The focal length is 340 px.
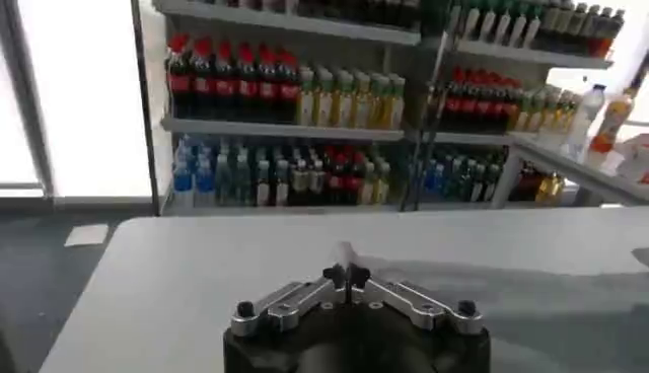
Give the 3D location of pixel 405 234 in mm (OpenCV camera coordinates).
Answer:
(123, 67, 517)

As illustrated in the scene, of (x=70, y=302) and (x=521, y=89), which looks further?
(x=521, y=89)

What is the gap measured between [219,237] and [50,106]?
1650 millimetres

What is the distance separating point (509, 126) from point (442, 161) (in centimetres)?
33.3

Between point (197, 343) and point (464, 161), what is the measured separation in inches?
57.42

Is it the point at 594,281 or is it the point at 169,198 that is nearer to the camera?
the point at 594,281

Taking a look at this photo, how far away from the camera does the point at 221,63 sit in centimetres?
110.4

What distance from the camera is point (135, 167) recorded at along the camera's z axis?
176.5cm

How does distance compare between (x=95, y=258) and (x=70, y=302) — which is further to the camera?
(x=95, y=258)

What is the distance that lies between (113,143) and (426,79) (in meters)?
1.53

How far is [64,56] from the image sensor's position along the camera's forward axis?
1483 mm

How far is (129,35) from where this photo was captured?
1.51 m

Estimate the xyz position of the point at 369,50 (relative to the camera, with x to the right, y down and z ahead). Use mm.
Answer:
(200, -642, 1521)

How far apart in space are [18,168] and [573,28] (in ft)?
8.68

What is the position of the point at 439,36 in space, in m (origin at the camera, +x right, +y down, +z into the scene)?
(0.388, -0.525, 1.134)

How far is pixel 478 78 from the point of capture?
4.657 feet

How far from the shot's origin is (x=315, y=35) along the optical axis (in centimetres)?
141.6

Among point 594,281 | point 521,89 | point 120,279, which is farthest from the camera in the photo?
point 521,89

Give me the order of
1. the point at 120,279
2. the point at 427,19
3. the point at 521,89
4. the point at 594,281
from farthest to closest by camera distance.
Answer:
the point at 521,89, the point at 427,19, the point at 594,281, the point at 120,279

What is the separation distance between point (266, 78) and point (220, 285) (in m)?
0.92

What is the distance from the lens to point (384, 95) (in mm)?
1289

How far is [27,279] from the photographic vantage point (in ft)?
4.46

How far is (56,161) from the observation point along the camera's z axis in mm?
1657
